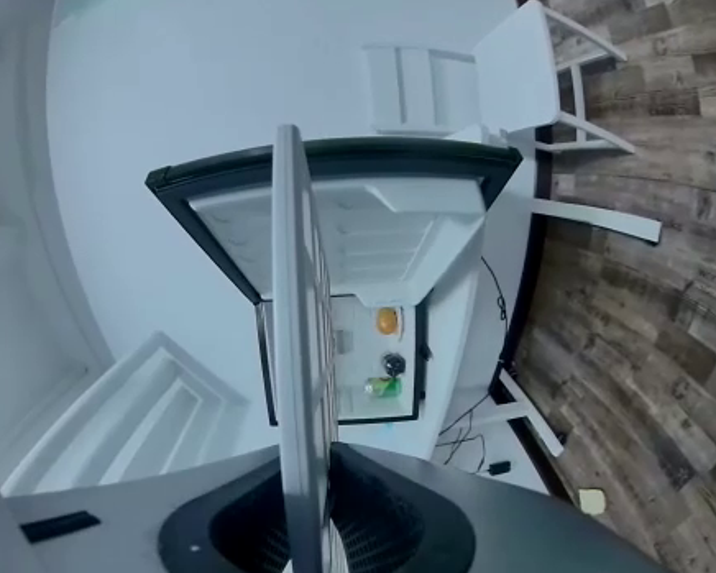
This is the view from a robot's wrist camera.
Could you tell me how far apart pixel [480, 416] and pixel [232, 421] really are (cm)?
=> 135.2 centimeters.
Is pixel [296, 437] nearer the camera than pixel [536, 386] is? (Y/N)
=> Y.
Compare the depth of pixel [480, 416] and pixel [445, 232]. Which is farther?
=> Pixel [480, 416].
